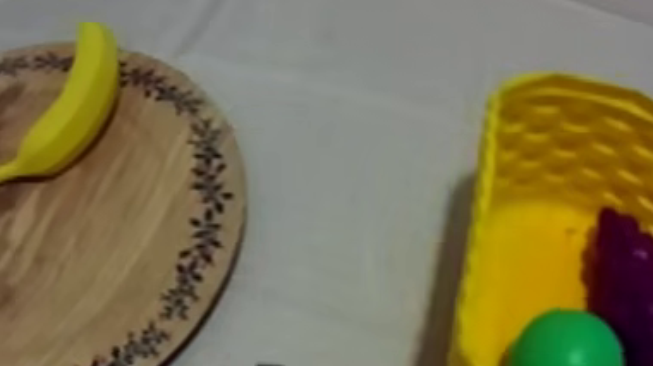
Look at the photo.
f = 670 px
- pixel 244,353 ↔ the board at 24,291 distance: 13.9cm
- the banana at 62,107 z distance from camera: 41.5cm
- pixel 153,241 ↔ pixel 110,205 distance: 4.2cm
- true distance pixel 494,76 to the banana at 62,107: 32.3cm
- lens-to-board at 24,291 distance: 36.8cm
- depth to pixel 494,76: 51.6cm
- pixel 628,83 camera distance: 53.2cm
